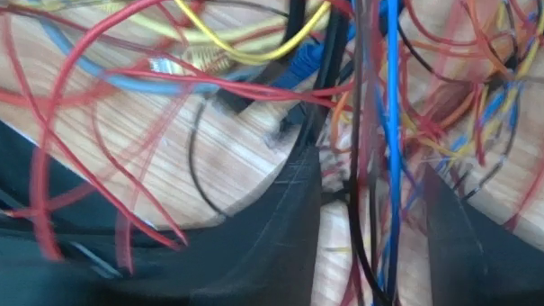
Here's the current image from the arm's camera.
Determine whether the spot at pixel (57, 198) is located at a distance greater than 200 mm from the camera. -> yes
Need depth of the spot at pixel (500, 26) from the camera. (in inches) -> 8.9 in
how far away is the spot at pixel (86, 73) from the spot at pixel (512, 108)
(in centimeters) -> 21.5 cm
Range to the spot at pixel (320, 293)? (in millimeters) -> 261 mm
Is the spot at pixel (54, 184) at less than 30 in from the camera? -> yes
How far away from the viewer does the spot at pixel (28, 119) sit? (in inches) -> 13.1 in
